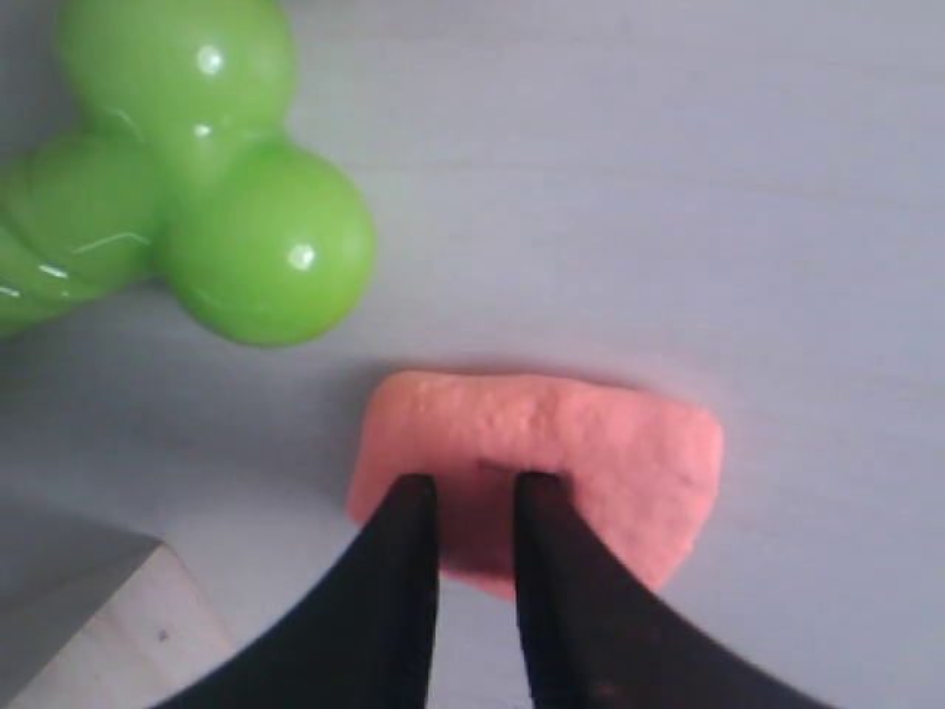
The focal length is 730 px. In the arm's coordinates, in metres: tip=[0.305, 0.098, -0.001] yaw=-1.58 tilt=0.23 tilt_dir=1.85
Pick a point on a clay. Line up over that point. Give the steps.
Clay: pixel (606, 445)
Going straight down, the gripper lands at: (479, 530)
Offset right in the picture ≈ 0.019 m
Offset up in the picture ≈ 0.017 m
Picture right, in the arm's axes = (cos(yaw), sin(yaw)) = (cos(-1.58), sin(-1.58)) = (-0.009, -1.000)
Picture up, in the arm's axes = (-sin(yaw), cos(yaw)) = (1.000, -0.009)
Move = offset right · picture right + offset up · picture up = 0.019 · (-0.009, -1.000) + 0.017 · (1.000, -0.009) = (0.017, -0.019) m
Target = tip + move = (0.305, 0.098) + (0.017, -0.019) = (0.322, 0.079) m
Distance to move = √(0.017² + (-0.019)²) = 0.025 m
Lined up before moving (within 0.02 m)? 0.025 ≥ 0.02, so no
